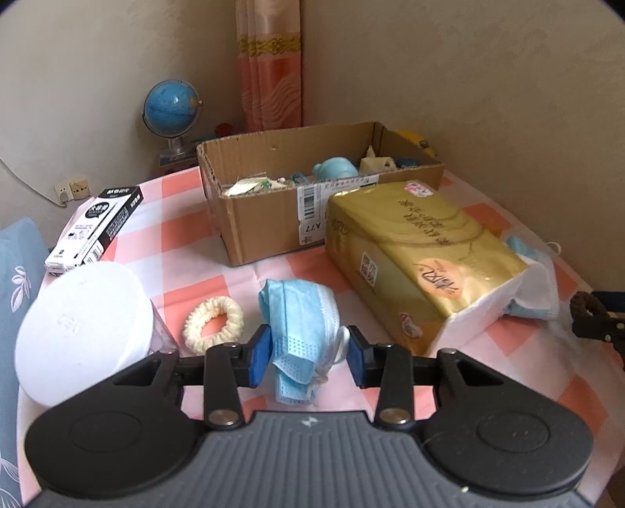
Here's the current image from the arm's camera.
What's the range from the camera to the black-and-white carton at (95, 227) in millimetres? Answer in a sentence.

The black-and-white carton at (95, 227) lies at roughly 264 millimeters from the camera.

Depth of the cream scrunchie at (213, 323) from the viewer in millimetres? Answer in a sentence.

The depth of the cream scrunchie at (213, 323) is 202 millimeters.

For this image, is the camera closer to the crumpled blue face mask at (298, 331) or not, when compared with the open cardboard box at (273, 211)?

yes

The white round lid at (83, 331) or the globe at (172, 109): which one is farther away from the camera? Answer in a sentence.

Between the globe at (172, 109) and the white round lid at (83, 331), the one that lies farther from the camera is the globe.

